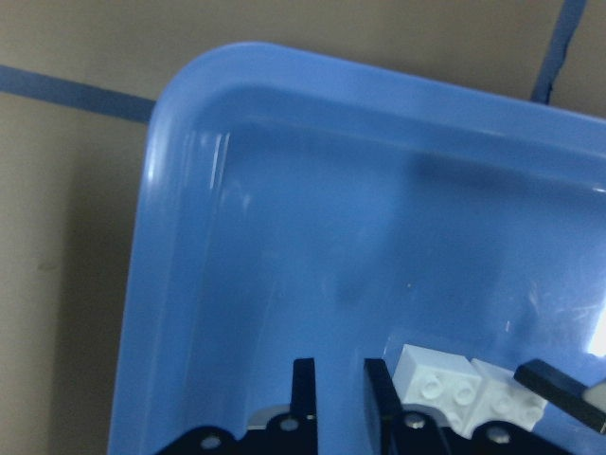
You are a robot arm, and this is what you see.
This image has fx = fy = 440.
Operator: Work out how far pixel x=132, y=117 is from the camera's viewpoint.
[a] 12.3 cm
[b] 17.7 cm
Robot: [b] 17.7 cm
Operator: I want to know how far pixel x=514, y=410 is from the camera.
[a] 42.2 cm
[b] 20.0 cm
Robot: [b] 20.0 cm
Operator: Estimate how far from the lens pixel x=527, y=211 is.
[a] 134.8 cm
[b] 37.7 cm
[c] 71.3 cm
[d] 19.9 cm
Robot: [d] 19.9 cm
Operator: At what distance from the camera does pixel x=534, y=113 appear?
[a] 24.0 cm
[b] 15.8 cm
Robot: [b] 15.8 cm
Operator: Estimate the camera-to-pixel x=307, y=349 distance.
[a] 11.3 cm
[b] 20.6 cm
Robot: [b] 20.6 cm
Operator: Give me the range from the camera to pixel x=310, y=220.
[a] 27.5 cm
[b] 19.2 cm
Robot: [b] 19.2 cm
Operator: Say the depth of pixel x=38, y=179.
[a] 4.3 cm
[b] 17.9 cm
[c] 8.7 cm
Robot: [b] 17.9 cm
